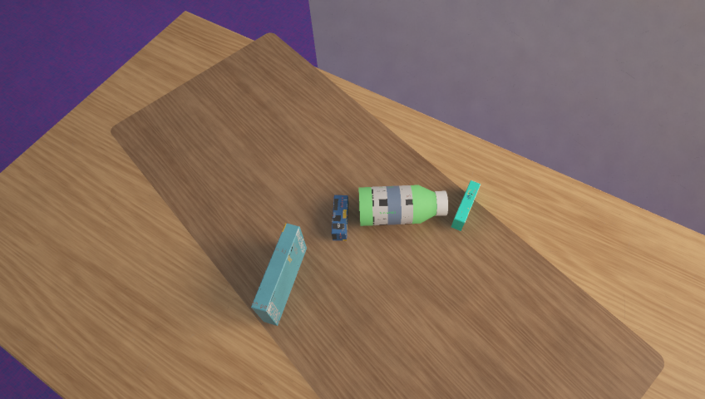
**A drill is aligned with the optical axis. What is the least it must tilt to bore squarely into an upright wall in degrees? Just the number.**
61

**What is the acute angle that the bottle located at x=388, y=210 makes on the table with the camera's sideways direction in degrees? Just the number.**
2

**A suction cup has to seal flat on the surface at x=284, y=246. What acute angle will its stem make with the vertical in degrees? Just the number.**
0

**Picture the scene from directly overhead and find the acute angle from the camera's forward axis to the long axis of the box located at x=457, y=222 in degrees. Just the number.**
30

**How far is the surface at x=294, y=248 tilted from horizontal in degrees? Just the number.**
88

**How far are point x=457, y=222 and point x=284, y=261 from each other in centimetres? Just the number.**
21.0

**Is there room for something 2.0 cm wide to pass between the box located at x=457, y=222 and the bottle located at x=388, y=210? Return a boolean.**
false

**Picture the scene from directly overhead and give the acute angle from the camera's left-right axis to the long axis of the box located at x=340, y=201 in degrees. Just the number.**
88

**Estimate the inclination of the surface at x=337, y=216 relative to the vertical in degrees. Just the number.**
89

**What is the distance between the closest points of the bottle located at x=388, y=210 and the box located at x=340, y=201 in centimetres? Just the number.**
1.4

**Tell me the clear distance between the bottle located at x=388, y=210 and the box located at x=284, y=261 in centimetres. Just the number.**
6.9

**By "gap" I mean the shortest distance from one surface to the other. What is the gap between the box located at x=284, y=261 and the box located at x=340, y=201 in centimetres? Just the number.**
3.3

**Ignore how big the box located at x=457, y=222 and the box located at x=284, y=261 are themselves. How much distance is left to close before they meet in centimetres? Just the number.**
17.9

